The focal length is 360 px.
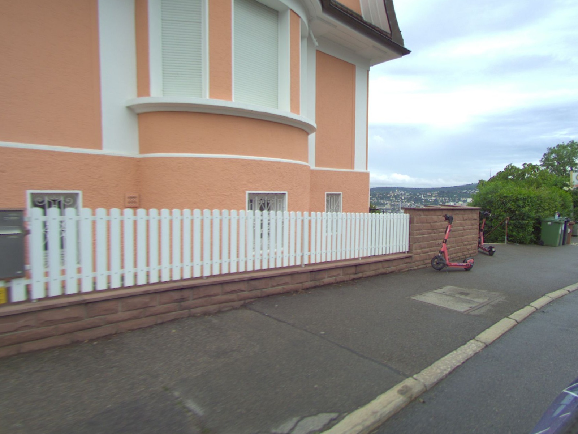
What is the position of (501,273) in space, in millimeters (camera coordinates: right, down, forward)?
(4661, 1181, 7913)

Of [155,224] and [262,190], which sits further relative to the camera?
[262,190]

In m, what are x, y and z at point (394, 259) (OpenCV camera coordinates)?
(2.16, 0.83, 7.36)

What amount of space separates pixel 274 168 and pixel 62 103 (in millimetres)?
3262

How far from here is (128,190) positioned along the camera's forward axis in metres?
5.54

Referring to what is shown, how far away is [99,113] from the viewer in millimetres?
5268

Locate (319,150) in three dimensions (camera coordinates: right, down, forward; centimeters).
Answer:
(73, -153, 859)

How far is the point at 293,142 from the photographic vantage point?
6.74 metres

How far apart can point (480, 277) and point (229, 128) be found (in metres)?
5.70

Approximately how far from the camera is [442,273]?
7620mm

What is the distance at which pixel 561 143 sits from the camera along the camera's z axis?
71.6 metres

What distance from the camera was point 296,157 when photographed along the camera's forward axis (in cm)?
686

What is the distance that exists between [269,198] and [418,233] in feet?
12.1

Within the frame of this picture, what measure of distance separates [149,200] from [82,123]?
1389 mm

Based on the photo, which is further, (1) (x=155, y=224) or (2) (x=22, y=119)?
(2) (x=22, y=119)

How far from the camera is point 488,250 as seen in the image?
11.3 meters

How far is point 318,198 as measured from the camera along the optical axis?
8617 millimetres

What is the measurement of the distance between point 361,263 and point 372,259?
0.27 meters

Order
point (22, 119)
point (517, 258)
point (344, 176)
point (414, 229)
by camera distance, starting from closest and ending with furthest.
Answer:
point (22, 119) → point (414, 229) → point (344, 176) → point (517, 258)

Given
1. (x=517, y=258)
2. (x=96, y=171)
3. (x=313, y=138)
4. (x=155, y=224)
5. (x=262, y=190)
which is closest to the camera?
(x=155, y=224)

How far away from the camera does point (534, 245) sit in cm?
1281

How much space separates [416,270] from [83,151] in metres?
6.67
